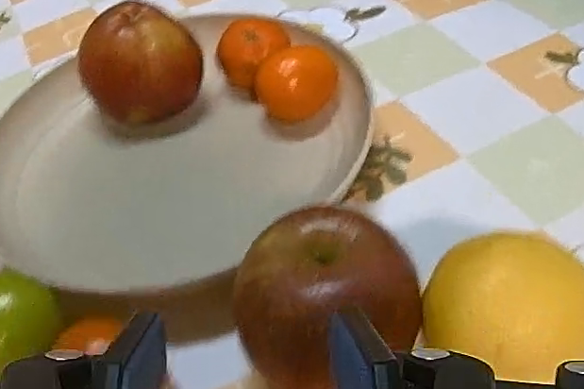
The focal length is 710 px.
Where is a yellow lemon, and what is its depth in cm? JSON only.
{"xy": [513, 300], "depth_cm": 19.8}
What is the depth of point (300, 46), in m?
0.344
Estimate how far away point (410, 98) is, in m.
0.359
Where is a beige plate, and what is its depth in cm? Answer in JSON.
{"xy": [78, 203], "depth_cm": 33.9}
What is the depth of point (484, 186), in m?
0.303
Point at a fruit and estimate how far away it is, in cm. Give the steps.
Position in the image: (319, 262)
Endpoints: (248, 354), (398, 242)
Size in the image = √((398 - 248)² + (354 - 242)²) = 187 px
True size ≈ 6.0 cm
Distance from the camera = focal length × true size / size in the image = 710 × 6.0 / 187 = 22.8 cm
